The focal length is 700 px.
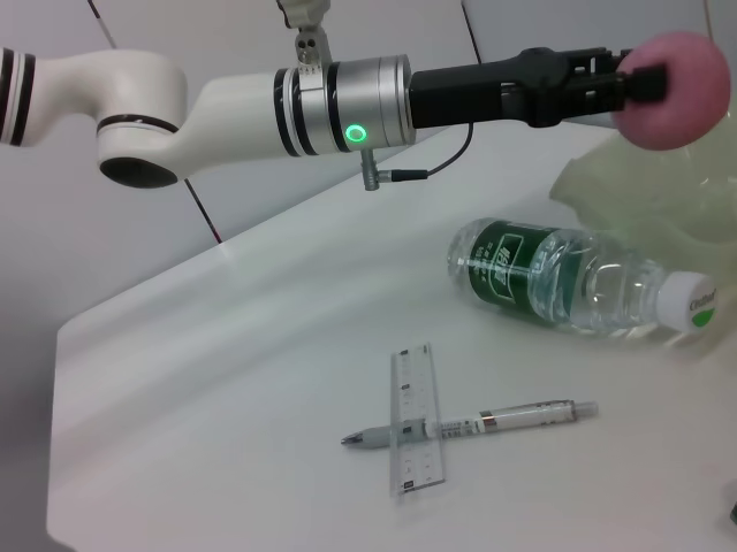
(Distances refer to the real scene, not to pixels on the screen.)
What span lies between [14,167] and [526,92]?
58.2cm

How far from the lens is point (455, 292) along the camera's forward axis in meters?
0.544

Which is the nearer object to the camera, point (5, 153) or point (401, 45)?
point (5, 153)

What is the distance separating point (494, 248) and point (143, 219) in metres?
0.506

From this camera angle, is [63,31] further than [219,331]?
Yes

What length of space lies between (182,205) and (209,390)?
1.137 ft

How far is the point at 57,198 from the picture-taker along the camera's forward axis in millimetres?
774

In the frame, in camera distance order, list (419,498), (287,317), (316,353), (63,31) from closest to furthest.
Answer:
(419,498) < (316,353) < (287,317) < (63,31)

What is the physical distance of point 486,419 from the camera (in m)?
0.390

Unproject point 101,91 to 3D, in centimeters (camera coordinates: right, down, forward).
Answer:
(-19.0, -12.9, 48.7)

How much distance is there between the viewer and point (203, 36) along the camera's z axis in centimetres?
78.7

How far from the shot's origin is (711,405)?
13.87 inches

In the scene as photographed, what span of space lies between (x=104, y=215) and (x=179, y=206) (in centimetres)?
8.3

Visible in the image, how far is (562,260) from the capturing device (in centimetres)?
41.6

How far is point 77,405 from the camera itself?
0.613 metres

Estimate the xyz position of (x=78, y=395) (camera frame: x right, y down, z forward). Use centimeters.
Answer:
(-26.5, 10.5, 62.8)

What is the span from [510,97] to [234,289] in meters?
0.396

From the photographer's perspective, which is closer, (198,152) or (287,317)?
(198,152)

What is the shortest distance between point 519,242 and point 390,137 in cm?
10.6

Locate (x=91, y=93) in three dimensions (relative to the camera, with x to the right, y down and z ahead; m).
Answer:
(-0.198, -0.128, 0.489)

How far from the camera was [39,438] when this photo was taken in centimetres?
84.5

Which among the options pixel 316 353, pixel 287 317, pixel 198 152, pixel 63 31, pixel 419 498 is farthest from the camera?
pixel 63 31

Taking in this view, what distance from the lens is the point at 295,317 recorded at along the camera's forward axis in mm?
609
